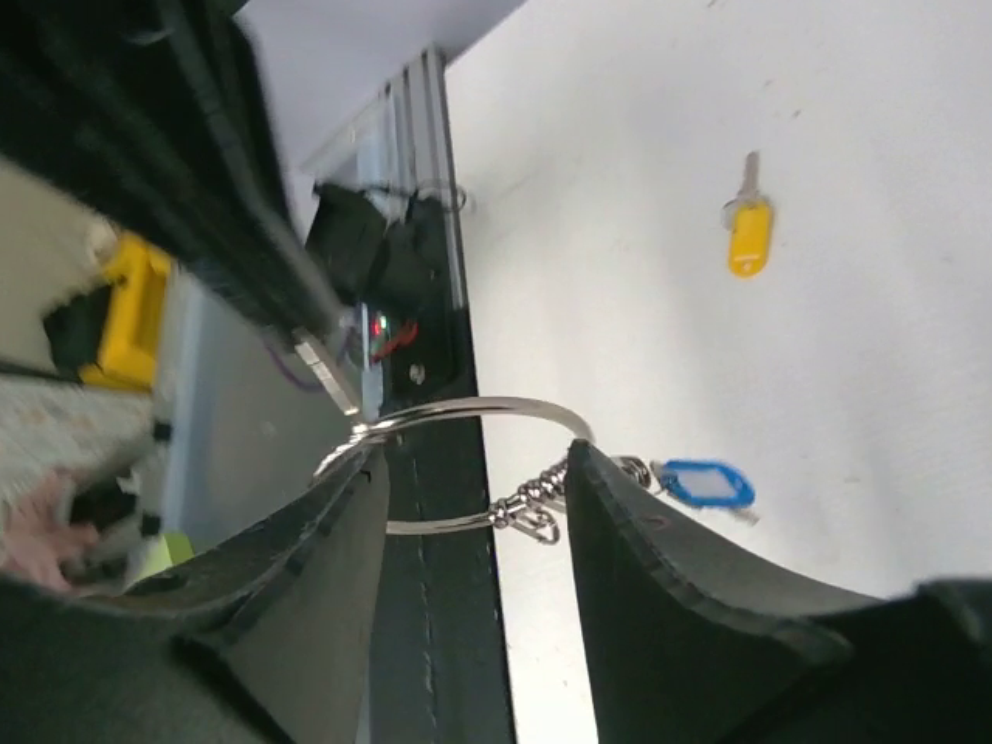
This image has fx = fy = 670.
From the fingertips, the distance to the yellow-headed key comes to 32.7 cm.
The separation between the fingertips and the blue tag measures 26.5 cm.
